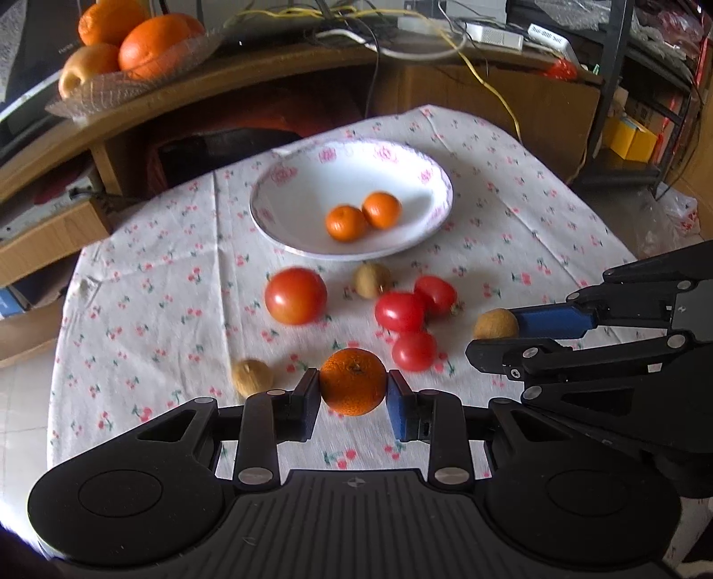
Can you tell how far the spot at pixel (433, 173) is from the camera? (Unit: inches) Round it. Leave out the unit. 12
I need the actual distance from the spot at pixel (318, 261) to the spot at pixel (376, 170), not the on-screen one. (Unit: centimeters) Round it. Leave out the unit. 13
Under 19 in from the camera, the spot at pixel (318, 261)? yes
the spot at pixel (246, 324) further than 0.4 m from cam no
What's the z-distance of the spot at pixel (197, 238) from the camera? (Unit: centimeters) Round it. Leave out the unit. 30
